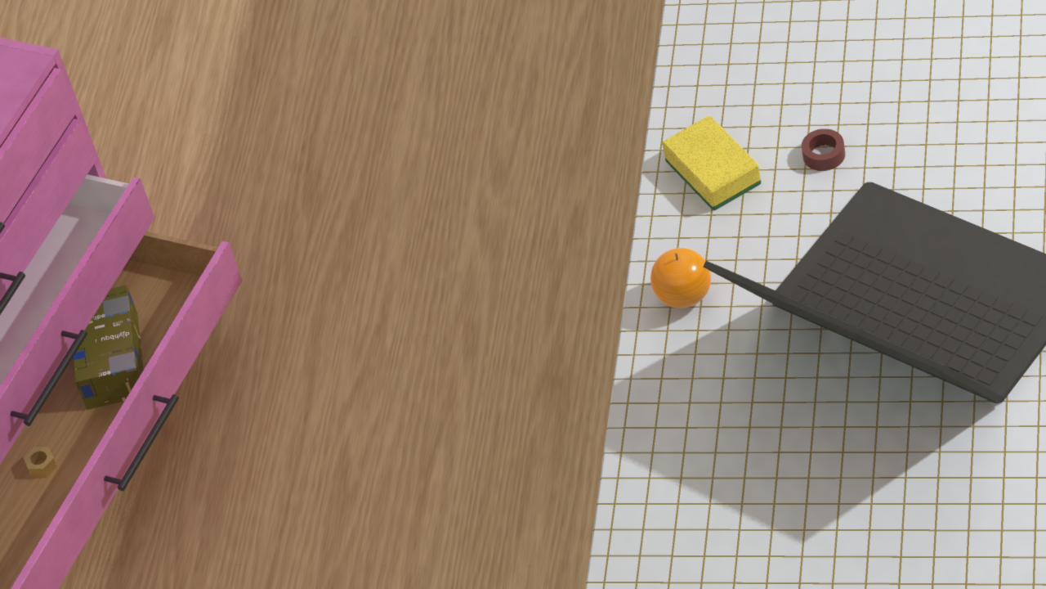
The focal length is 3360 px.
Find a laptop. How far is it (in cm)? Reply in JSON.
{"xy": [921, 290], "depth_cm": 375.3}
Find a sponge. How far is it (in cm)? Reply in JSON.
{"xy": [712, 163], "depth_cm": 390.3}
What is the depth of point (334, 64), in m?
5.352
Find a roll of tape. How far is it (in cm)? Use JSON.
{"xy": [824, 159], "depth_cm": 389.8}
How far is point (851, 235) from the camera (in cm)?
382.5
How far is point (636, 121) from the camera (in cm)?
516.2
